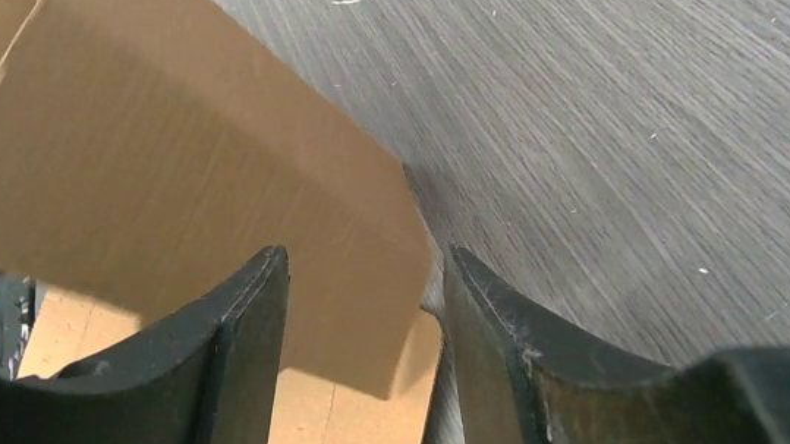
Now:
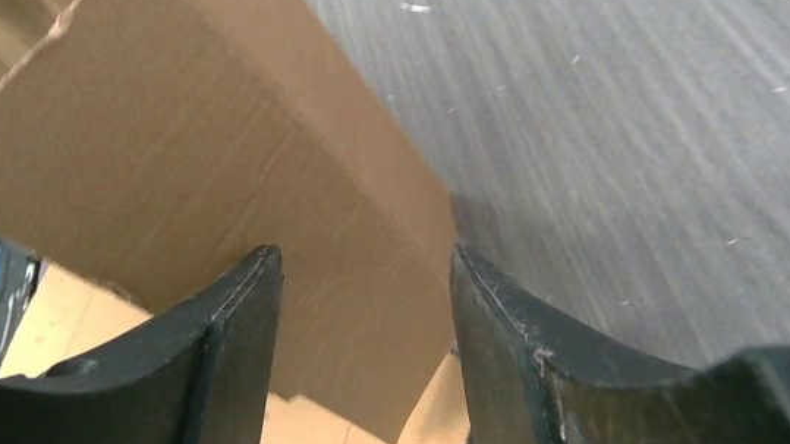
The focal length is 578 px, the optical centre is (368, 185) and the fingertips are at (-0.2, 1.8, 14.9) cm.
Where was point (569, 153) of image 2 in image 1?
[503, 95]
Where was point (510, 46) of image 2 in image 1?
[435, 15]
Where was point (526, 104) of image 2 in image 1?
[458, 62]
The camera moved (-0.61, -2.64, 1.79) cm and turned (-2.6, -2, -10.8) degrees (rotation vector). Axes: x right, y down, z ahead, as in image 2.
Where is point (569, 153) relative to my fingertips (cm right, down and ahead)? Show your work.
In image 1: (503, 95)
Lens distortion: small
With the camera's turn undone = (503, 95) rotated by (2.6, 2, 10.8) degrees = (543, 96)
Disparity in y = 96 − 153 = -57 px
Pixels from centre = 96 − 185 = -89 px
Depth = (focal length × move down − pixels from centre × move ahead) / disparity = (578 × (-2.64) − (-89) × 1.79) / (-57) = (-1525.92 − (-159.31)) / (-57) = -1366.61 / (-57) = 24.0 cm
Right of the camera = (x − centre x) × depth / focal length = (569 − 368) × 24.0 / 578 = 8.3 cm
Down from the camera = (y − centre y) × depth / focal length = (153 − 185) × 24.0 / 578 = -1.3 cm
Offset = (right, down, depth) − fingertips = (8.3, -1.3, 24.0) − (-0.2, 1.8, 14.9) = (8.5, -3.1, 9.1) cm
Between the fingers? no
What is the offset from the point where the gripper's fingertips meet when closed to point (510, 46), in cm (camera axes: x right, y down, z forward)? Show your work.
In image 1: (435, 15)
Lens distortion: small
With the camera's turn undone = (435, 15) rotated by (2.6, 2, 10.8) degrees = (490, 3)
Disparity in y = 3 − 46 = -43 px
Pixels from centre = 3 − 185 = -182 px
Depth = (focal length × move down − pixels from centre × move ahead) / disparity = (578 × (-2.64) − (-182) × 1.79) / (-43) = (-1525.92 − (-325.78)) / (-43) = -1200.14 / (-43) = 27.9 cm
Right of the camera = (x − centre x) × depth / focal length = (510 − 368) × 27.9 / 578 = 6.9 cm
Down from the camera = (y − centre y) × depth / focal length = (46 − 185) × 27.9 / 578 = -6.7 cm
Offset = (right, down, depth) − fingertips = (6.9, -6.7, 27.9) − (-0.2, 1.8, 14.9) = (7.1, -8.5, 13.0) cm
Between the fingers? no
